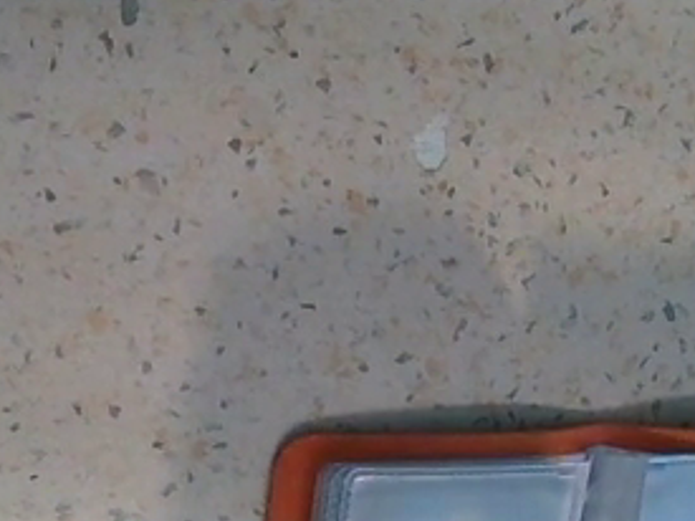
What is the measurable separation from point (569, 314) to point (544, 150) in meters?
0.036

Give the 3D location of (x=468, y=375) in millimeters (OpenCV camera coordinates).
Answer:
(24, 24, 206)

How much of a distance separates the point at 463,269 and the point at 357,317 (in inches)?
0.98

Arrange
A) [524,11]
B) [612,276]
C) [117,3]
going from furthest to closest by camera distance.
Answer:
1. [612,276]
2. [524,11]
3. [117,3]

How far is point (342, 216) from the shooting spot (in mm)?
186

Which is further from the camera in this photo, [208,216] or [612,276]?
[612,276]

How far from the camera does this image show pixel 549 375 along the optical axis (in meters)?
0.216

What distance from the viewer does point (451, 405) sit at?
0.672ft

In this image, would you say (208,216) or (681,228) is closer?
(208,216)

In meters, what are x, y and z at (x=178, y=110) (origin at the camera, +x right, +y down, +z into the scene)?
(-0.029, -0.026, 0.168)

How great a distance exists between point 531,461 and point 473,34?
8.4 centimetres

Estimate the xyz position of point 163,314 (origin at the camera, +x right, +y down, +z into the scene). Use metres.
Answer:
(-0.033, 0.010, 0.172)

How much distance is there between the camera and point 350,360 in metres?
0.192

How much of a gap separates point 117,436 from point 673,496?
12.3cm

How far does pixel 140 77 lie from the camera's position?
6.44 inches

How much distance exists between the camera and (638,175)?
0.218 m

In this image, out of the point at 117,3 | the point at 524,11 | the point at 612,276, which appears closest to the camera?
the point at 117,3

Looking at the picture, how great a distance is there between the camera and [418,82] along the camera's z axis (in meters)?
0.190

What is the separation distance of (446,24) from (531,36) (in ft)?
0.065

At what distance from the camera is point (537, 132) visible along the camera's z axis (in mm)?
204

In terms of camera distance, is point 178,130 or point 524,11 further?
point 524,11

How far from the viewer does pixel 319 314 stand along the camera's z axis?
18.7 cm

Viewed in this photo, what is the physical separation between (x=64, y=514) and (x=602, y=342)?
0.394ft
